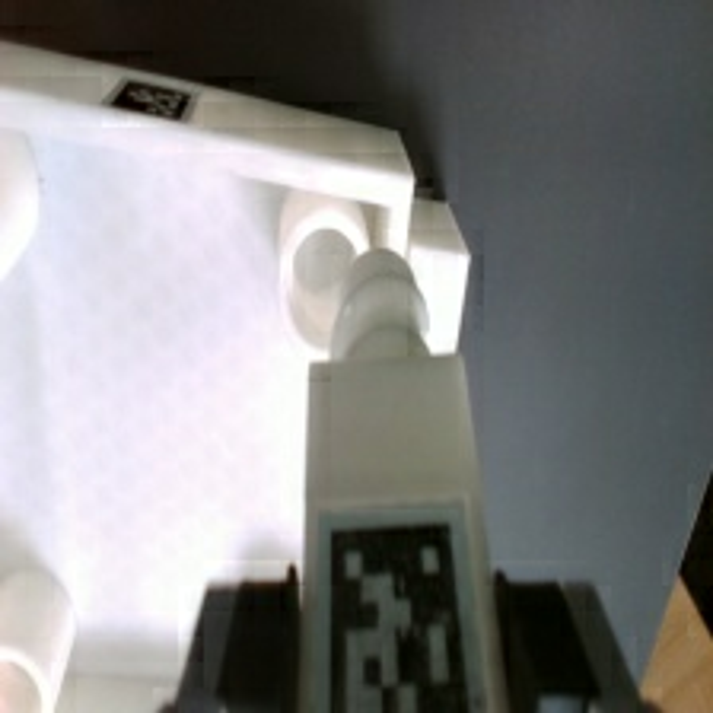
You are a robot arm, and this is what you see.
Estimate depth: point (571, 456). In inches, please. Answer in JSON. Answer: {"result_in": 9.1}
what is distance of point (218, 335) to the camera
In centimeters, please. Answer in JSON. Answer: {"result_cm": 19.6}
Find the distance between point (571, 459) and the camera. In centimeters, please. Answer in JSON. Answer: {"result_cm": 23.2}
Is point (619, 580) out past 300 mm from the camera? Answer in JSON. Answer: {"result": false}
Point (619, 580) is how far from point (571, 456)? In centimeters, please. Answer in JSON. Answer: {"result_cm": 5.7}
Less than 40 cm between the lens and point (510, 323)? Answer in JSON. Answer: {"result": true}
